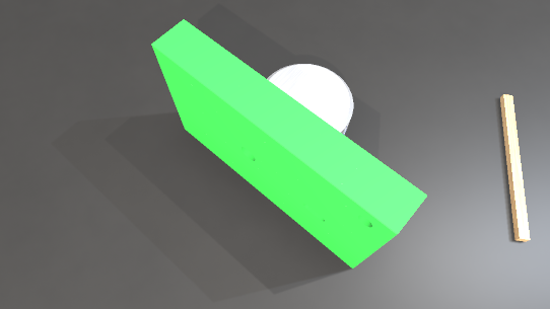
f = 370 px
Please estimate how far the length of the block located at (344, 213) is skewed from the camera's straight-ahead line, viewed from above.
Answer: 51°
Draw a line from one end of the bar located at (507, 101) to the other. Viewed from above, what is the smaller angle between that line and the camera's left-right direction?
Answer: 82°
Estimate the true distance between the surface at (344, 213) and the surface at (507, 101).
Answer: 246 mm
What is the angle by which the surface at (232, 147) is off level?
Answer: 90°
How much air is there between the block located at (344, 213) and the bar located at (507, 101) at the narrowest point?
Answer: 119 mm
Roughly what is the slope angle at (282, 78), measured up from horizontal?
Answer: 0°
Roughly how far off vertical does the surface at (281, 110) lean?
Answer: 90°
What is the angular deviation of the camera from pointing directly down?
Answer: 27°
